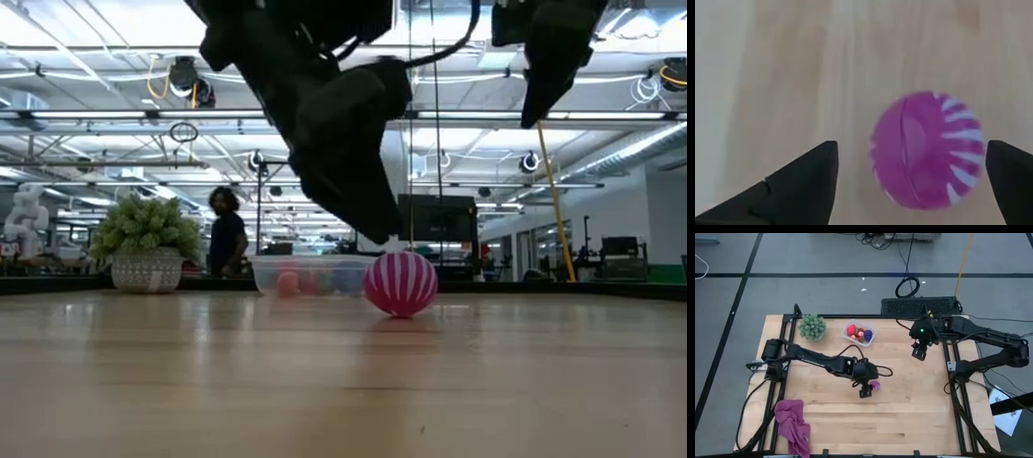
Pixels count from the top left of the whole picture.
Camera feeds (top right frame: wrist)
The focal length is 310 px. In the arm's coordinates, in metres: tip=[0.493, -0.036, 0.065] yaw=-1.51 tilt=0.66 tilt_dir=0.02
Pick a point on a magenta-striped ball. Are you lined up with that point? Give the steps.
Magenta-striped ball: pixel (927, 150)
Spot straight below the gripper: (908, 164)
Offset right in the image ≈ 0.007 m
Offset up in the image ≈ 0.006 m
Image right, in the arm's axes = (cos(yaw), sin(yaw)) = (cos(-1.51), sin(-1.51)) = (0.061, -0.998)
Image up, in the arm's axes = (-sin(yaw), cos(yaw)) = (0.998, 0.061)
Move = offset right · image right + offset up · image up = 0.007 · (0.061, -0.998) + 0.006 · (0.998, 0.061) = (0.006, -0.007) m
Goal = tip + move = (0.493, -0.036) + (0.006, -0.007) = (0.499, -0.043) m
Length of the move = √(0.006² + (-0.007)²) = 0.009 m
Lined up (within 0.02 m)? 0.009 < 0.02, so yes
